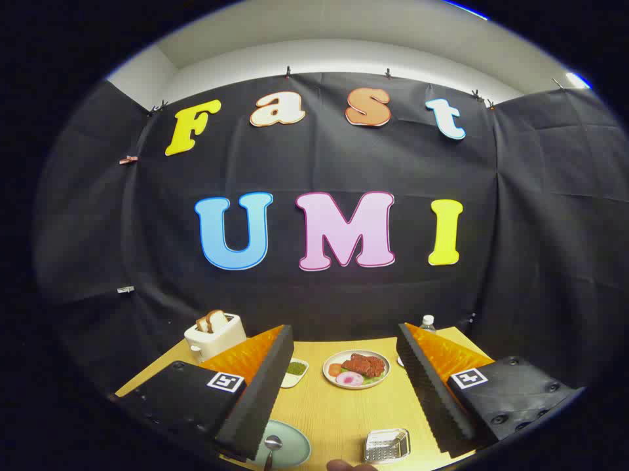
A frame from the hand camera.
- Checking: how far is the spot at pixel (419,365) from my camera right now? (in millimetres)
- 78 millimetres.
- Say how far the spot at pixel (227,131) is from the spot at pixel (213,243). (in millimetres)
- 545 millimetres.
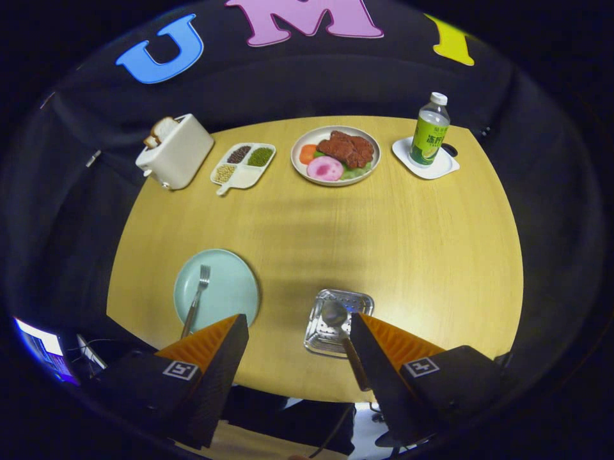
- Checking: how far is the pale green plate located at (229,287) from my camera right now? (in millimetres)
- 368 millimetres.
- Say how far the pale green plate located at (229,287) is from the round wooden table located at (398,242). (in millimetres)
- 328 millimetres.
